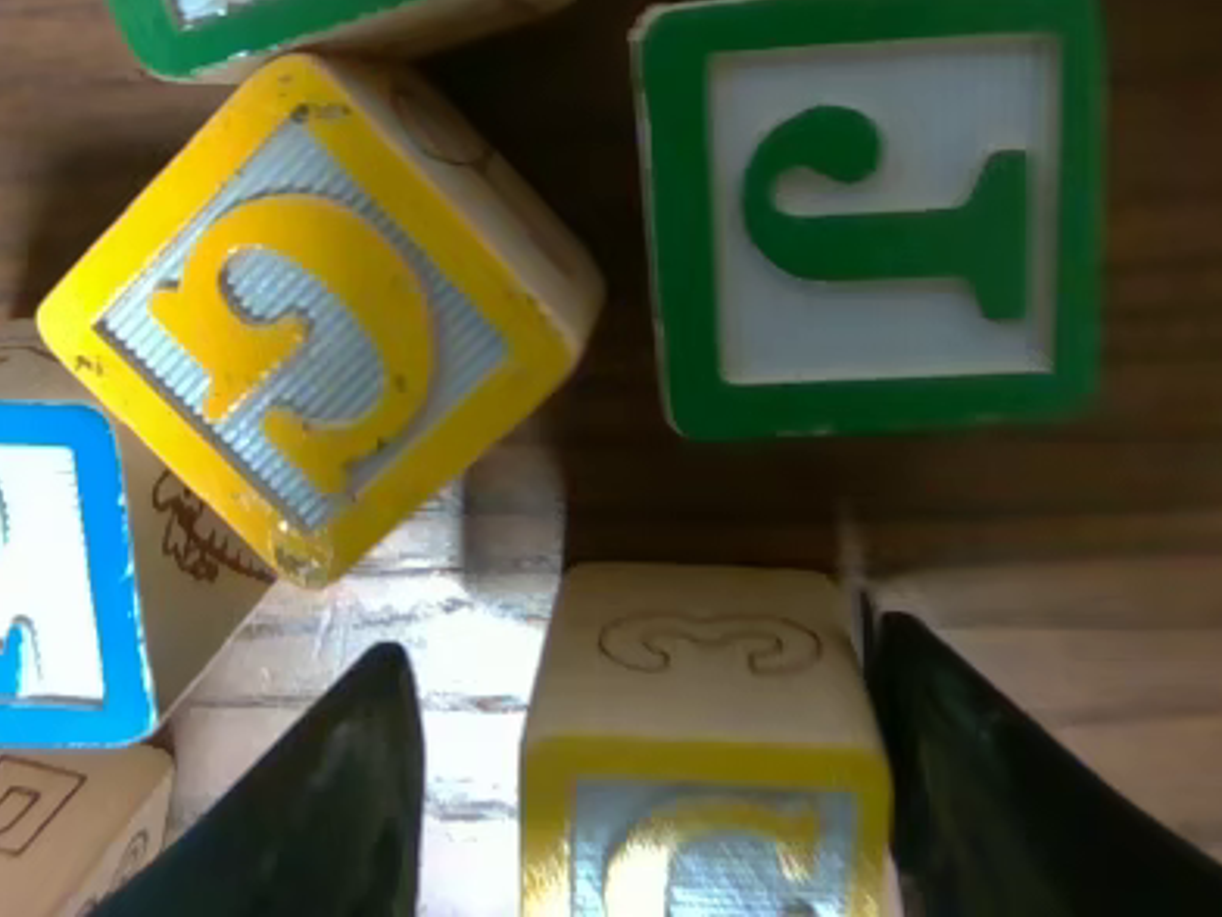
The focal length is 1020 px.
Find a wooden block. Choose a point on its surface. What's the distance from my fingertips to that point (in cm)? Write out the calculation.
Where the fingertips would meet: pixel (614, 723), depth ≈ 9.5 cm
Wooden block: pixel (706, 771), depth ≈ 7.9 cm
Ahead = object depth - fingertip depth = 7.9 - 9.5 = -1.6 cm
Right of the fingertips ≈ 0.7 cm
Down from the fingertips ≈ -0.2 cm
Distance = √(ahead² + right² + down²) = √((-1.6)² + 0.7² + (-0.2)²) = 1.8 cm
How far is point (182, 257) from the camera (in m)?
0.072
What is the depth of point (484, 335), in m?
0.072
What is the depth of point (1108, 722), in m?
0.110
